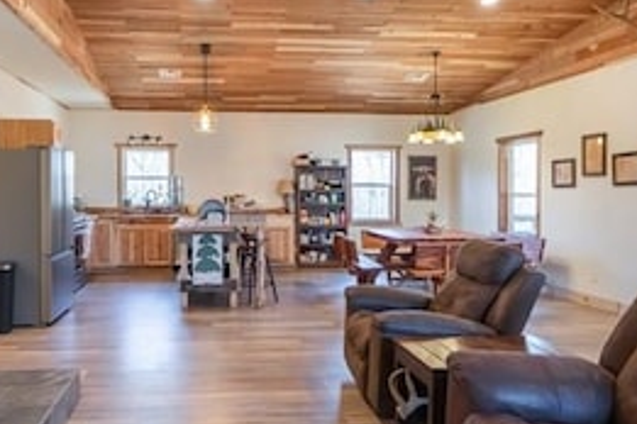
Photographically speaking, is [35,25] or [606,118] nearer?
[35,25]

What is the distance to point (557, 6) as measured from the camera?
25.0ft

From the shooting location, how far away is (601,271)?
25.2ft

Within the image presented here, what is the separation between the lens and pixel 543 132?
8888 millimetres

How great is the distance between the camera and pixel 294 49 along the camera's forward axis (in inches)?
334

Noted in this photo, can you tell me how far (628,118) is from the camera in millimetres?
7239

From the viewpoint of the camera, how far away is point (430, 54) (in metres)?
8.95

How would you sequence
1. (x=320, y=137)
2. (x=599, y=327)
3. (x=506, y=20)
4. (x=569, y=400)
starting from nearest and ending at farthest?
(x=569, y=400)
(x=599, y=327)
(x=506, y=20)
(x=320, y=137)

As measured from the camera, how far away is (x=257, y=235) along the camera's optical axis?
772 centimetres

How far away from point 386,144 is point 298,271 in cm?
264

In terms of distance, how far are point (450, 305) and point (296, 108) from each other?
24.1ft

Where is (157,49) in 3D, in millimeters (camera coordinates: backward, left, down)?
(-8338, 1988, -1960)

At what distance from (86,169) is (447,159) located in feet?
19.4

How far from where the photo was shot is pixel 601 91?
7698mm

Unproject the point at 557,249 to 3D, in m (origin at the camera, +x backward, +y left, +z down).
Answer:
(-8.57, -2.79, 0.47)

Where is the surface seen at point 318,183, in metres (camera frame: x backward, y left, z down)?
(-11.22, 0.05, -0.43)

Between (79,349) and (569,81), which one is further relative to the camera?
(569,81)

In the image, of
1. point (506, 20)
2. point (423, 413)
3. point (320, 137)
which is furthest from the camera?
point (320, 137)

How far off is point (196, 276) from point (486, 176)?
5.01 meters

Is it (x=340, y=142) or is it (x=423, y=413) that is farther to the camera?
(x=340, y=142)

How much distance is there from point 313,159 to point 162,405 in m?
7.66

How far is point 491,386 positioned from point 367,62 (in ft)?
23.2

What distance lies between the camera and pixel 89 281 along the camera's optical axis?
9192mm
